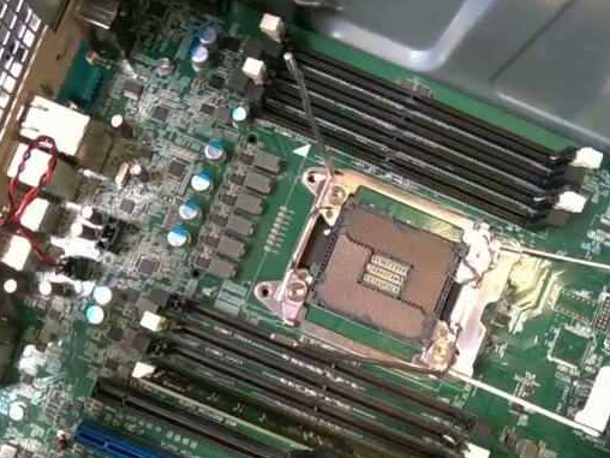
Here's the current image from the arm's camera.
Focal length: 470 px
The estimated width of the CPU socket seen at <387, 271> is 5.8 cm.
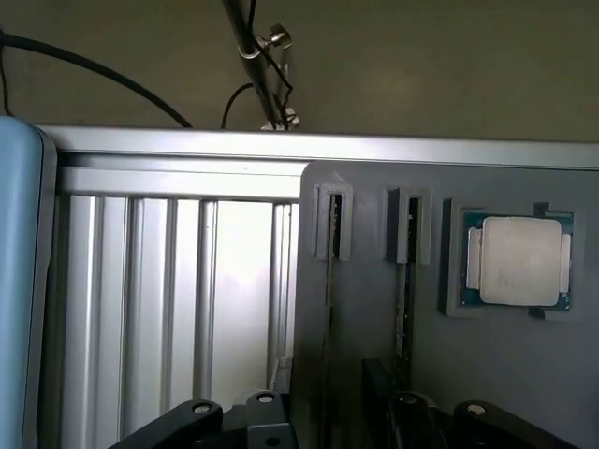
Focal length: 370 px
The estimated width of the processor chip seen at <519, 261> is 5.0 cm.
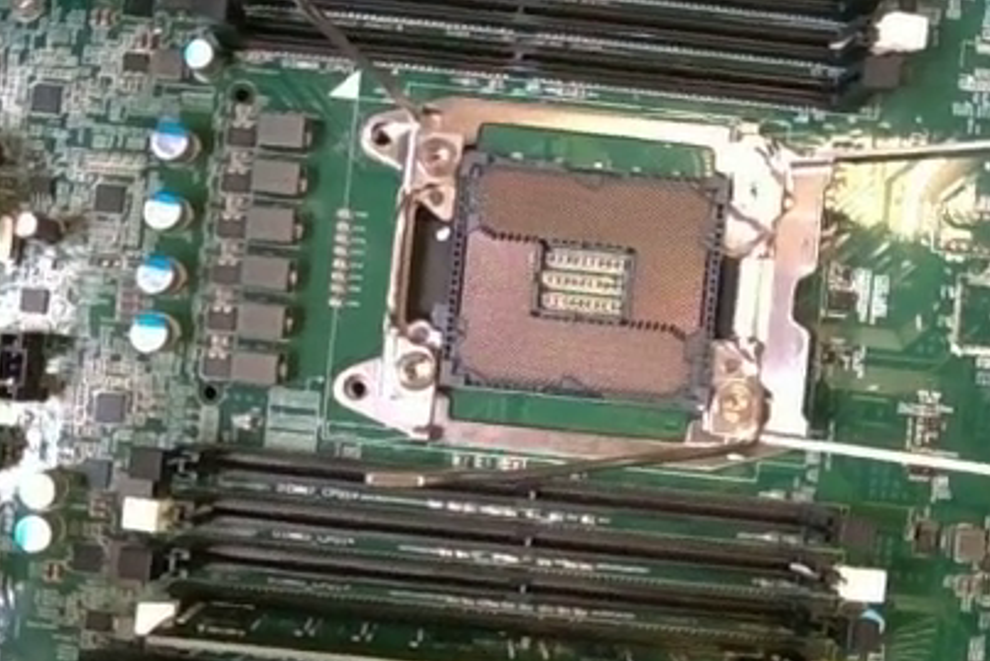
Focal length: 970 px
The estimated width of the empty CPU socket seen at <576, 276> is 5.7 cm.
